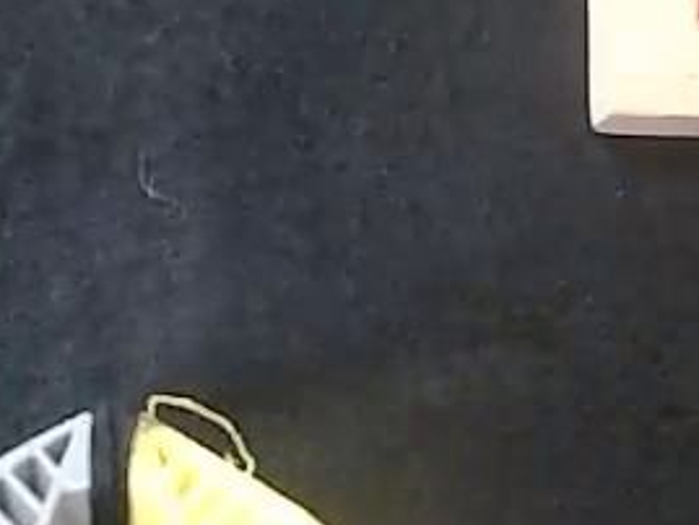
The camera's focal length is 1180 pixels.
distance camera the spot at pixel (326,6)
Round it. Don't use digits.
fourteen centimetres
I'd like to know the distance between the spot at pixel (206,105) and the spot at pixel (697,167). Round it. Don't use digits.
six centimetres
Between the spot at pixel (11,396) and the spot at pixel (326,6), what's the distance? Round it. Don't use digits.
six centimetres
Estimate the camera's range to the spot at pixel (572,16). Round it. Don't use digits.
fourteen centimetres
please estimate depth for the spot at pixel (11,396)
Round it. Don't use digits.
thirteen centimetres
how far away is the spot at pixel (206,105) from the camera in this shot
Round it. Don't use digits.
fourteen centimetres
